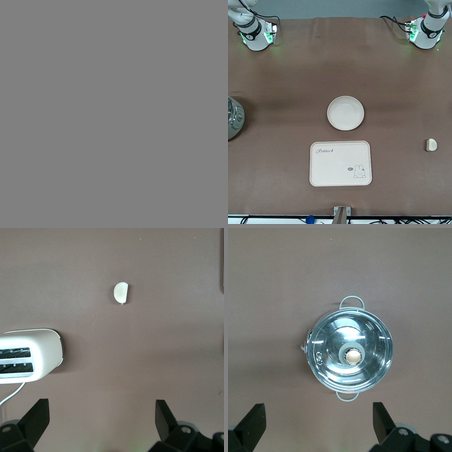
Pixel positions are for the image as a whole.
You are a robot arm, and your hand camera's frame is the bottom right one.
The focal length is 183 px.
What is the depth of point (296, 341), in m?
0.651
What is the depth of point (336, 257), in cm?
61.6
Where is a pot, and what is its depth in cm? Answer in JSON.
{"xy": [350, 355], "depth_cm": 49.1}
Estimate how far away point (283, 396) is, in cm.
67.3
